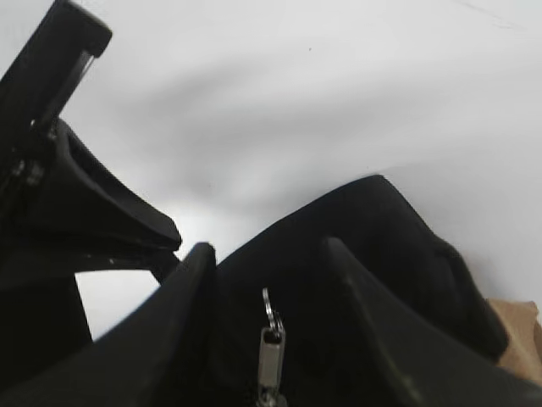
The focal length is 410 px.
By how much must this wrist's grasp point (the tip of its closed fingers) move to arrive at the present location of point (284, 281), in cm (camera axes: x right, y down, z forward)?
(0.9, 3.7, 16.0)

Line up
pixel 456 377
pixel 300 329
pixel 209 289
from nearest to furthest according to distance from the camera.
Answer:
pixel 456 377
pixel 209 289
pixel 300 329

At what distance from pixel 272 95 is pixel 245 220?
93 mm

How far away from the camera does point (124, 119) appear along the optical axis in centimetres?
31.1

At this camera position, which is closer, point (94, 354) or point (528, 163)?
point (94, 354)

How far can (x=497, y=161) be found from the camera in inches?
11.28

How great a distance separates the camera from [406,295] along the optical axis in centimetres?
25.0

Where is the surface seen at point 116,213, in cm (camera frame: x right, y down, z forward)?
(-5.4, 0.9, 14.4)

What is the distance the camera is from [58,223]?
13.2cm

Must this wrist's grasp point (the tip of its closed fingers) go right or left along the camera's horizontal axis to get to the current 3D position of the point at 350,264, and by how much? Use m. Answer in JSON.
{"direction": "right", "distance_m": 0.020}

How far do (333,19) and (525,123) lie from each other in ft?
0.489

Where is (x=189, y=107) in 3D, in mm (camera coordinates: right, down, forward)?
(-62, -59, 306)

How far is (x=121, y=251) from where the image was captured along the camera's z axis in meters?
0.152

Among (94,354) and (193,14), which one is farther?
(193,14)

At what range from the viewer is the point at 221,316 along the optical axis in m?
0.279

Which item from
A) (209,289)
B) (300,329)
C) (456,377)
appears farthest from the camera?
(300,329)

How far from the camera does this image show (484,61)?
0.285m

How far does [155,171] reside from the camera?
12.20 inches

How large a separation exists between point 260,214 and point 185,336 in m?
0.224

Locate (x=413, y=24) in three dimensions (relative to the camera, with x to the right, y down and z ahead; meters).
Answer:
(0.097, -0.113, 0.289)

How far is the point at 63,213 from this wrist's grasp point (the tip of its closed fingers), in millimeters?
68

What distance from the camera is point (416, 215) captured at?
0.939 feet

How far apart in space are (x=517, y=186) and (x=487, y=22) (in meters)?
0.113

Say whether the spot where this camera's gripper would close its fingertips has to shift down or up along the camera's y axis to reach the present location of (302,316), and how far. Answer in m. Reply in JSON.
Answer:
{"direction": "down", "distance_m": 0.058}

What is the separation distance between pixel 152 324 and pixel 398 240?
0.218 metres

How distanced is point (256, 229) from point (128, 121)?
12.5cm
